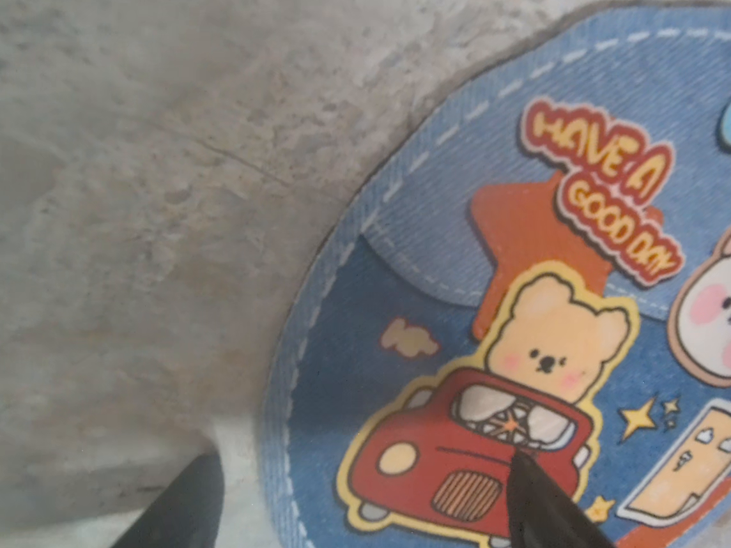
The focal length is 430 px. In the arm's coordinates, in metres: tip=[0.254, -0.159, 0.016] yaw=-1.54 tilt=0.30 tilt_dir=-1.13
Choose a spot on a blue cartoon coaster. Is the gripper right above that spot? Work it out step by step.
Blue cartoon coaster: pixel (585, 286)
Where the gripper would land: (365, 436)
Error right in the image ~ 0.055 m
Error up in the image ~ 0.029 m
Image right, in the arm's axes = (cos(yaw), sin(yaw)) = (cos(-1.54), sin(-1.54)) = (0.031, -1.000)
Image up, in the arm's axes = (-sin(yaw), cos(yaw)) = (1.000, 0.031)
Move = error right * image right + error up * image up = 0.055 * (0.031, -1.000) + 0.029 * (1.000, 0.031) = (0.031, -0.054) m
Target = tip + move = (0.254, -0.159) + (0.031, -0.054) = (0.285, -0.213) m
Length of the move = sqrt(0.031**2 + (-0.054)**2) = 0.062 m
Lined up (within 0.02 m)? 0.062 >= 0.02, so no
